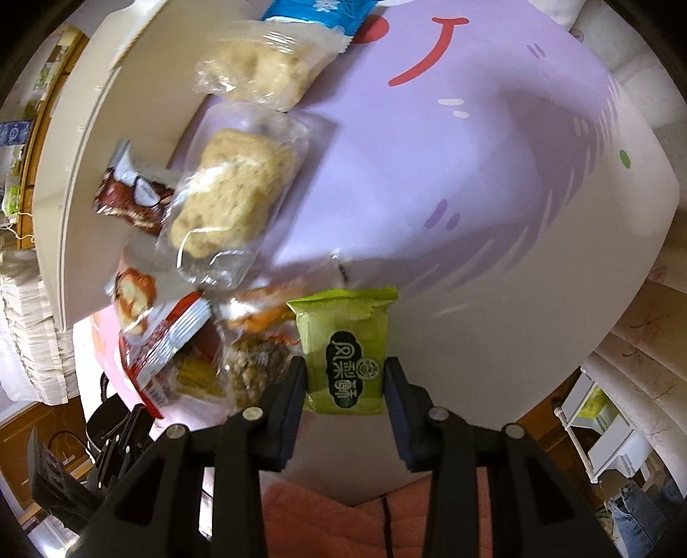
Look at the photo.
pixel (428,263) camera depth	0.132 m
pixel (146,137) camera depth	0.123 m
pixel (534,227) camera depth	0.111 m
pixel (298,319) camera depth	0.115 m
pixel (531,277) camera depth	0.118 m
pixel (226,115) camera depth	0.138 m
